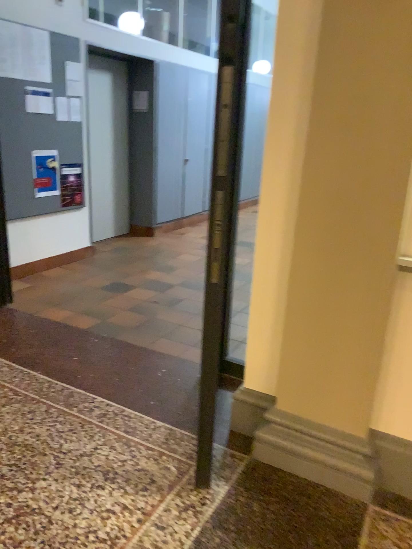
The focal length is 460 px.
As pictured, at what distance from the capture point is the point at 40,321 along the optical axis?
3.31m

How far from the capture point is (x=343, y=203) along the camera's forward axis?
1.69m

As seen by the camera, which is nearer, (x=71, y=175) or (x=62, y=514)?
(x=62, y=514)

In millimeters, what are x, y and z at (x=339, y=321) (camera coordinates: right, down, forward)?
(531, 211, 1810)

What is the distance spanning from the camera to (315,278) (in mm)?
1816

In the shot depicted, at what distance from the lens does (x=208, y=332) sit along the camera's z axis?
2.66 metres

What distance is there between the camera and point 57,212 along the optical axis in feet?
15.1

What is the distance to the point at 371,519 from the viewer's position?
1.74m

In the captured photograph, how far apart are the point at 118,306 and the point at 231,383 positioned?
1.38m

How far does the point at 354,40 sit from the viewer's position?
1544 millimetres

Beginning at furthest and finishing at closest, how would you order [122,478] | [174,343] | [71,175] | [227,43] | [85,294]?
[71,175], [85,294], [174,343], [122,478], [227,43]

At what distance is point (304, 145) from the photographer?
172 centimetres

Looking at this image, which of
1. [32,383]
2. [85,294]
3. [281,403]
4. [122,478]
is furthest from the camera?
[85,294]

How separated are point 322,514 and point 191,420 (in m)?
0.75

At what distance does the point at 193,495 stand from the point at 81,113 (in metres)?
3.86

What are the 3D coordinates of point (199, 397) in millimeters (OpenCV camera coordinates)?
(-29, 670, 2381)

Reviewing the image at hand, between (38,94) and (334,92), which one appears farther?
(38,94)

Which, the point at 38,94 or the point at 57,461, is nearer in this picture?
the point at 57,461

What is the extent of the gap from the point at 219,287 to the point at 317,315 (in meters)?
0.79

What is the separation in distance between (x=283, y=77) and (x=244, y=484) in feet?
5.39

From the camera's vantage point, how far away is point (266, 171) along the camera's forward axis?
1.89m

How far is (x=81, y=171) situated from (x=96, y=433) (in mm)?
3249

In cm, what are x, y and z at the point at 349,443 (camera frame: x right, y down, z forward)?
(60, 73, 188)
